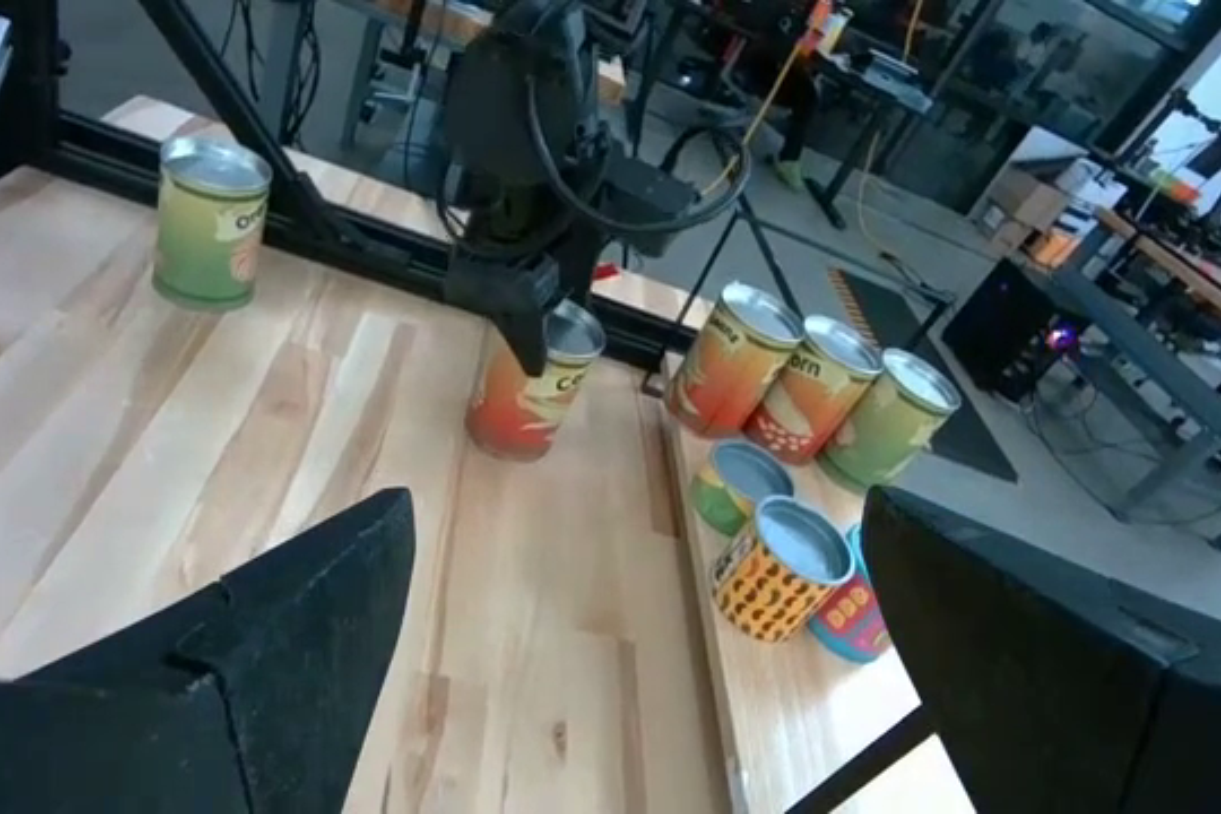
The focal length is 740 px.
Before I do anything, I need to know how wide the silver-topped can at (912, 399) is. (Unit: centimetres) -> 6.0
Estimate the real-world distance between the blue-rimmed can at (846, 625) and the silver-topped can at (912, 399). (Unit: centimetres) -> 18.8
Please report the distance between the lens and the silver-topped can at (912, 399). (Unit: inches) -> 21.1
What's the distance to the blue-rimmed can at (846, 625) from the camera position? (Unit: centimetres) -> 43.3
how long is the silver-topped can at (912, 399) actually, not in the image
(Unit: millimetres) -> 105
